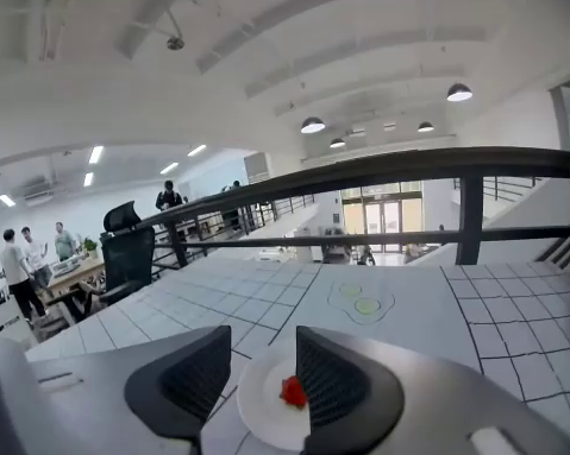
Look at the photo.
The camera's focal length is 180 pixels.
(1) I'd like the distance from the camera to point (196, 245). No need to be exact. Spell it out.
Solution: thirty-eight inches
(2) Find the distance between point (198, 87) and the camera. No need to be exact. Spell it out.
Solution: one hundred eleven inches
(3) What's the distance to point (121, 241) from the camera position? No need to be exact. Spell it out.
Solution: thirty-eight inches
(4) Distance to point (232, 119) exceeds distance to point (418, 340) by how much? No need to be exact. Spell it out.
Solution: one hundred forty inches
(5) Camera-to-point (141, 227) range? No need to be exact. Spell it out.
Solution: thirty-nine inches
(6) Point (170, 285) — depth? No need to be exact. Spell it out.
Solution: twenty inches
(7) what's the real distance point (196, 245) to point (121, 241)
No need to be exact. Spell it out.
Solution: twenty-five inches
